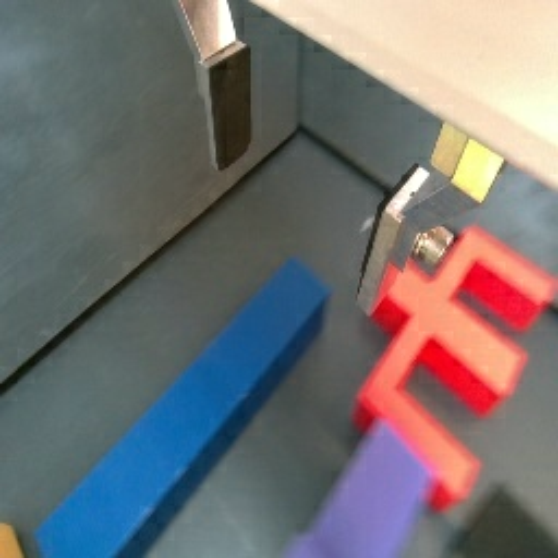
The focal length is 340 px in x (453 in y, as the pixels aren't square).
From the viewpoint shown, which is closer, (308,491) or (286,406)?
(308,491)

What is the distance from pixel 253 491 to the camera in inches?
8.56

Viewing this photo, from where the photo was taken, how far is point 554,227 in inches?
10.81

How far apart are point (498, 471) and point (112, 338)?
28.6 centimetres

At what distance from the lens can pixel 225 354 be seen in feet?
0.731

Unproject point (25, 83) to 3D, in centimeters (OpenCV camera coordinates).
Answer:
(-18.4, -11.1, 25.2)

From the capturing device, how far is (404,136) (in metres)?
0.335

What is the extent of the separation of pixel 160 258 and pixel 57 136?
0.348ft

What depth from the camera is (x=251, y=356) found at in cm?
22.2

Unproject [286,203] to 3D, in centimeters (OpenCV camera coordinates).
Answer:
(1.4, -5.8, 34.1)

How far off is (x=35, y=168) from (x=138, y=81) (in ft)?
0.325

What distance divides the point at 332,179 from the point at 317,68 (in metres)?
0.103

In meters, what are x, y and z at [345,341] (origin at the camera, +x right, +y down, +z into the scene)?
(0.057, 0.035, 0.268)

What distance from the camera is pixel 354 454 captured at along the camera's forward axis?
0.227m

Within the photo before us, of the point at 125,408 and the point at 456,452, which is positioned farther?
the point at 125,408

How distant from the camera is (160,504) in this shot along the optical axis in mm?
186

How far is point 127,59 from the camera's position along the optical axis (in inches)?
11.41

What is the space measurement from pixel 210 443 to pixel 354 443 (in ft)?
0.319

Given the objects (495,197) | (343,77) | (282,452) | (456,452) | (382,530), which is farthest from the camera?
(343,77)

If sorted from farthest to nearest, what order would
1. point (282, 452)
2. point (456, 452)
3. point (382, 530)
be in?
point (282, 452) > point (456, 452) > point (382, 530)

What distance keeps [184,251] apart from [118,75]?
0.124m

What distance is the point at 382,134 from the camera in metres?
0.347

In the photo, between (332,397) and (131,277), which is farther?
(131,277)
